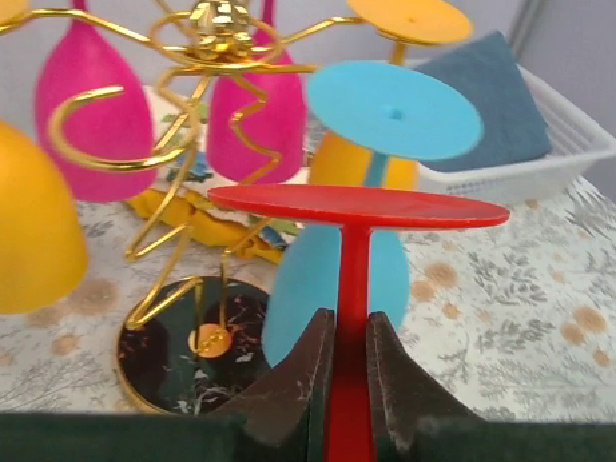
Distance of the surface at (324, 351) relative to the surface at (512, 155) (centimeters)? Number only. 67.5
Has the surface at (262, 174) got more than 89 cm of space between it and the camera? no
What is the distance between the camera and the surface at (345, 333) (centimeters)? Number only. 12.6
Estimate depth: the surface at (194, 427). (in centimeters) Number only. 3.7
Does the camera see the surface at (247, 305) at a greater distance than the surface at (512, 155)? no
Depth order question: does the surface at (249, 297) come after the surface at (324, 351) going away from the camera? yes
